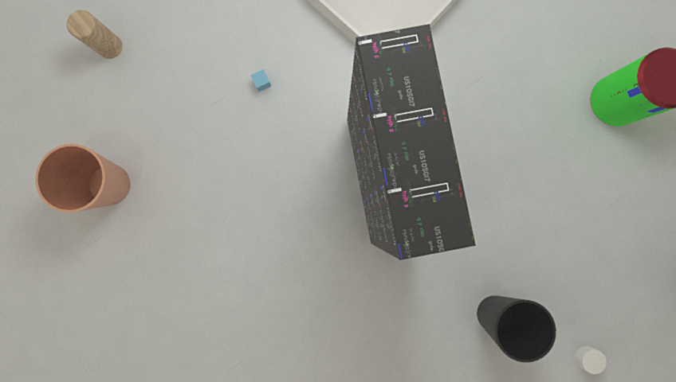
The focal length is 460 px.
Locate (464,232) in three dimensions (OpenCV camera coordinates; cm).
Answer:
(9.6, 3.2, 35.0)

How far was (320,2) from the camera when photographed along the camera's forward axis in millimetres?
631

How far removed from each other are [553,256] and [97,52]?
26.93 inches

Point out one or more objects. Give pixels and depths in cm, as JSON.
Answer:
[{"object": "cap", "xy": [591, 360], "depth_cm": 61.0}, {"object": "cup", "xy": [518, 327], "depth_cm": 60.4}, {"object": "block", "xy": [261, 80], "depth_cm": 63.3}]

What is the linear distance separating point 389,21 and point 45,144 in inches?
20.17

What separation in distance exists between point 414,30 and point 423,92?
50 millimetres

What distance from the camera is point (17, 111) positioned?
0.649 meters

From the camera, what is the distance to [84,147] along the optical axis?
0.549 metres

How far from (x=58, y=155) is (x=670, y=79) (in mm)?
736

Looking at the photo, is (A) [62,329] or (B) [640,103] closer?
(B) [640,103]

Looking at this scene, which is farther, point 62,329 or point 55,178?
point 62,329

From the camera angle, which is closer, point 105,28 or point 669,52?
point 669,52

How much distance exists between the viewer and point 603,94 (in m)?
0.619

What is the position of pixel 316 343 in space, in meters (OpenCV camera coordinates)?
(-0.029, 0.207, 0.629)

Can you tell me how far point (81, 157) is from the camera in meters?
0.592

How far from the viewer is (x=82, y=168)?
24.12 inches

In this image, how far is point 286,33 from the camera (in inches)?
25.94

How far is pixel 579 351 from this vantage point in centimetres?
62.3
